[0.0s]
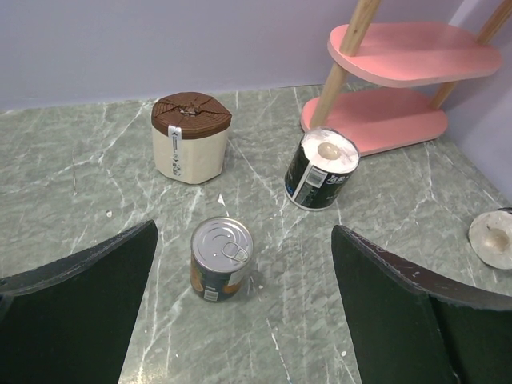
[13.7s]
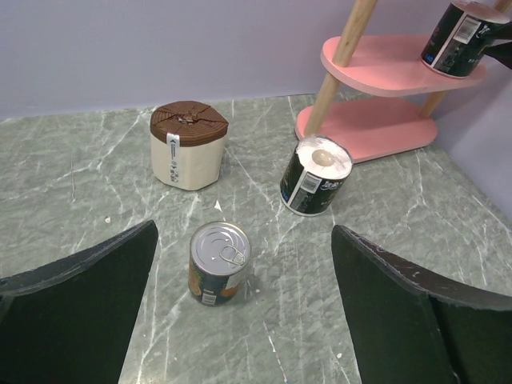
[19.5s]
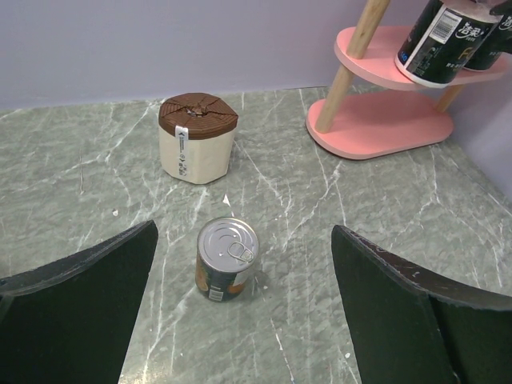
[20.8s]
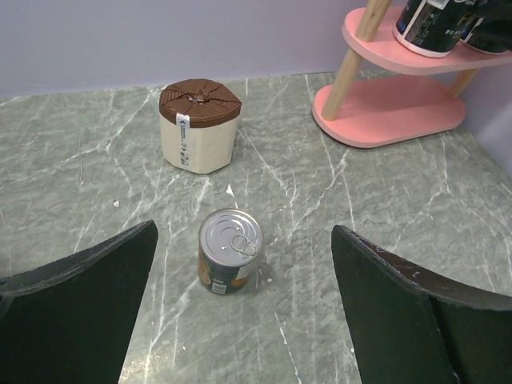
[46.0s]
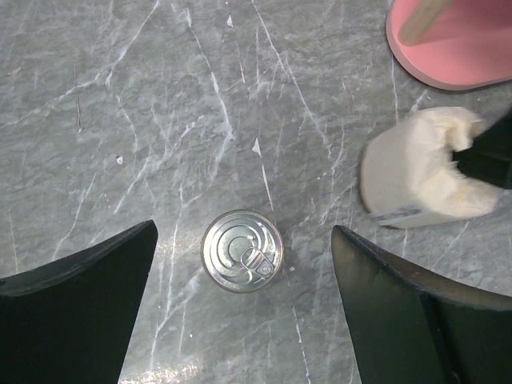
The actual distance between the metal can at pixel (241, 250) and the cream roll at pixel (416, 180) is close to 17.9 cm.
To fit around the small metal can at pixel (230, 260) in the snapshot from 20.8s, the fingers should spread 6.9 cm.
